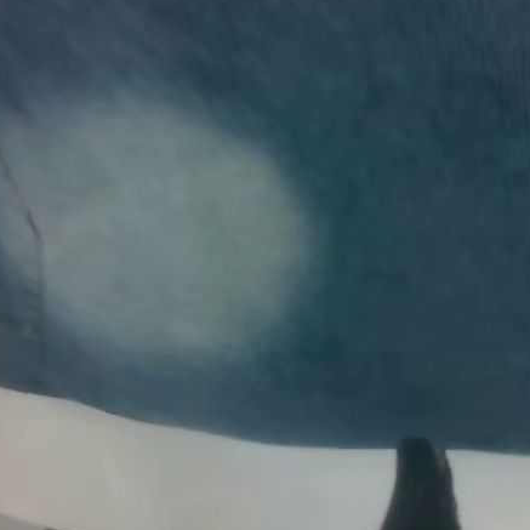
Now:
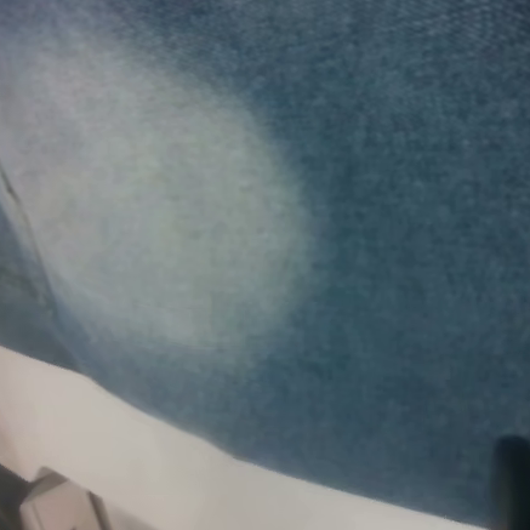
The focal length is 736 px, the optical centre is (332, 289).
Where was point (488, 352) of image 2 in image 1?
[446, 331]
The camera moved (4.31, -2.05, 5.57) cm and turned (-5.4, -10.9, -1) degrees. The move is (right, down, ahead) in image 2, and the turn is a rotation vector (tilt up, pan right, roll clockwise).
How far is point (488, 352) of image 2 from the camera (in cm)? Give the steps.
In image 1: (446, 331)
Lens distortion: small
Corrected for the turn = (446, 331) rotated by (5.4, 10.9, 1) degrees = (595, 265)
Parallax in x = 595 - 488 = 107 px
Pixels from centre = 595 - 332 = 263 px
Depth = (focal length · move right - pixels from centre · move ahead) / parallax = (736 · 4.31 - 263 · 5.57) / 107 = (3172.16 - 1464.91) / 107 = 1707.25 / 107 = 16.0 cm
